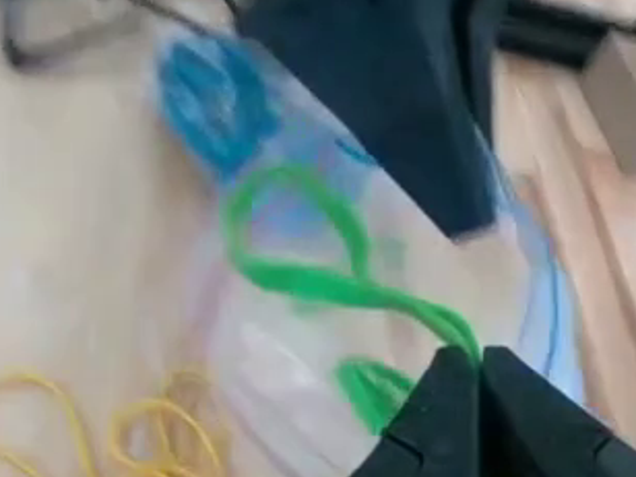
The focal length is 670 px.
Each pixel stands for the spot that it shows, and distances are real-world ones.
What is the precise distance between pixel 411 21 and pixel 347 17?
1.7cm

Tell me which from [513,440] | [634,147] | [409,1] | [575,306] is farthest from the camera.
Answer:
[634,147]

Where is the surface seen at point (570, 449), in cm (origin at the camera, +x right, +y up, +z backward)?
(2.7, -2.2, -6.8)

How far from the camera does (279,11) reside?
0.538ft

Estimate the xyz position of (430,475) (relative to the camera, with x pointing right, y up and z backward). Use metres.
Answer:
(0.011, -0.023, -0.064)

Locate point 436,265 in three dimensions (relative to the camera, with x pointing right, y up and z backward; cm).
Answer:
(7.1, -1.6, -39.2)

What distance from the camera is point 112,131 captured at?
1.288ft

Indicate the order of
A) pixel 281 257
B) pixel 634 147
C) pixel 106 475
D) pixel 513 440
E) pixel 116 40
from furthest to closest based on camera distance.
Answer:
pixel 634 147
pixel 116 40
pixel 281 257
pixel 106 475
pixel 513 440

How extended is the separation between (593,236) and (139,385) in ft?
1.013

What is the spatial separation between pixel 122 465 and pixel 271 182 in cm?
16.5

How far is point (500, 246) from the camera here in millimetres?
415

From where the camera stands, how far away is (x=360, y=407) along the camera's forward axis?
12.74 inches

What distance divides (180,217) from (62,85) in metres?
0.109

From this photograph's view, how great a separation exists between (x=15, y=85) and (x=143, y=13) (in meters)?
0.102

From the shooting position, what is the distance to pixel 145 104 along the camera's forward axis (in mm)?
413

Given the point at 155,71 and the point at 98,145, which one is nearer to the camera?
the point at 98,145

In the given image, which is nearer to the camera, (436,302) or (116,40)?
(436,302)

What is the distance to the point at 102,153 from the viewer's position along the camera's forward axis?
1.252 feet

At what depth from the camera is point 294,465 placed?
11.75 inches

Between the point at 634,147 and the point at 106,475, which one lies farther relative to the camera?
the point at 634,147

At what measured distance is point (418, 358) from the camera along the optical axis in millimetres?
349

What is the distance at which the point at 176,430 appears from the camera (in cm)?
29.7

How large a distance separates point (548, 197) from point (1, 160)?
33.2 cm
